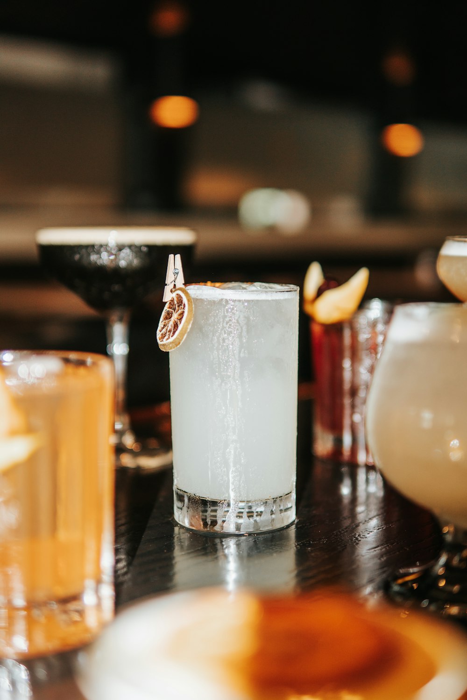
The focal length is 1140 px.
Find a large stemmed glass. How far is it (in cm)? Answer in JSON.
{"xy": [116, 297], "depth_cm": 82.5}
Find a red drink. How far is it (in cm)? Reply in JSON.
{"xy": [345, 381], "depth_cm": 76.5}
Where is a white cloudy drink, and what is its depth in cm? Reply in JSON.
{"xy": [237, 409], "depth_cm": 61.7}
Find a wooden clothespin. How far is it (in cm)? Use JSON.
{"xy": [173, 276], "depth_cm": 63.3}
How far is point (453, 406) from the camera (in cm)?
53.8
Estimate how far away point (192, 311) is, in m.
0.61
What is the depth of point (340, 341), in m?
0.76
